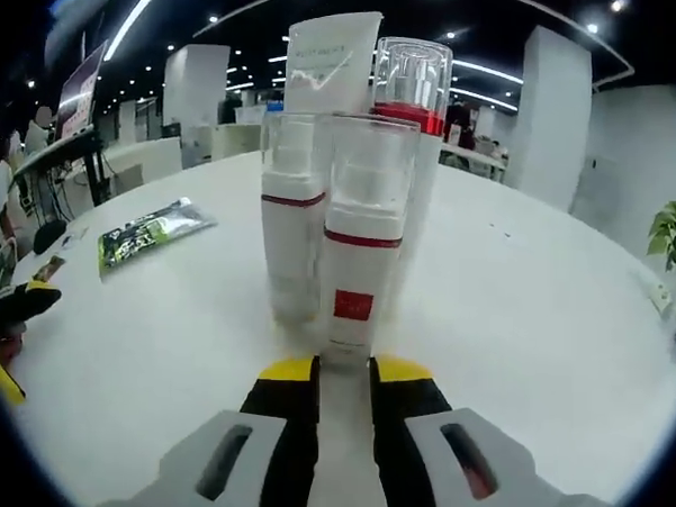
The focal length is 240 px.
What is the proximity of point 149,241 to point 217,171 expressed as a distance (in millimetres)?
346

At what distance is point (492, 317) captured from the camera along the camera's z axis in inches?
6.87

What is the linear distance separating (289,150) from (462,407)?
170mm

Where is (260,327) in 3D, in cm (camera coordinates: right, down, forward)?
(-5.4, 5.2, 15.4)

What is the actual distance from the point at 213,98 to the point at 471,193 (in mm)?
5159

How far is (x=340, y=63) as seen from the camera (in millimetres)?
85

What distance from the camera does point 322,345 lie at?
0.13 m

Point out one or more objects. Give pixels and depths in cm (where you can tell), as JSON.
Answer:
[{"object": "green packet", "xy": [151, 231], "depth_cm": 22.8}, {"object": "clear-capped red bottle", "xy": [412, 82]}, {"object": "white tube", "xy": [331, 60], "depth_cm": 8.5}, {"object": "red band", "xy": [362, 240]}]

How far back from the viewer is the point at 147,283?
0.17m

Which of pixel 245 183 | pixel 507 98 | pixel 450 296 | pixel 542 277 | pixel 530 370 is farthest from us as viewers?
pixel 507 98

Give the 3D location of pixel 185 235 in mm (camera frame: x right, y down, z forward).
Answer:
(-184, -22, 243)

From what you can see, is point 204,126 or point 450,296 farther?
point 204,126

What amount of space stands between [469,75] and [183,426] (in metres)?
5.72

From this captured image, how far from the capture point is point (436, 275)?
221 mm

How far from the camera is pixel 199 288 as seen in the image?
6.97 inches

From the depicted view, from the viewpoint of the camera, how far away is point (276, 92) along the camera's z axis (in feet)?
15.46

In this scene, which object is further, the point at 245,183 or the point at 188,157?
the point at 188,157

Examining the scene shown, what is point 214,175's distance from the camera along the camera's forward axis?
456mm
